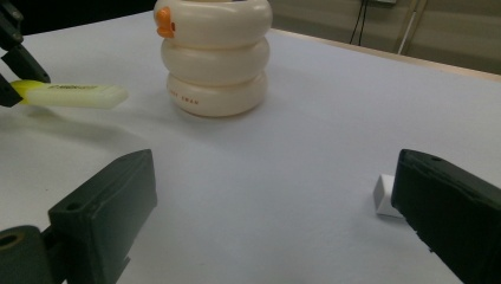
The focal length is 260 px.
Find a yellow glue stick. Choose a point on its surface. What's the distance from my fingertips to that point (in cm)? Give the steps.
Where the fingertips would meet: pixel (270, 156), depth ≈ 11.2 cm
Yellow glue stick: pixel (40, 94), depth ≈ 20.2 cm
Ahead = object depth − fingertip depth = 20.2 − 11.2 = 9.0 cm
Right of the fingertips ≈ -17.5 cm
Down from the fingertips ≈ -4.4 cm
Total distance = √(ahead² + right² + down²) = √(9.0² + (-17.5)² + (-4.4)²) = 20.2 cm
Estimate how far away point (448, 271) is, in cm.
13.5
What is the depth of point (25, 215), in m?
0.16
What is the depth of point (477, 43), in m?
1.16
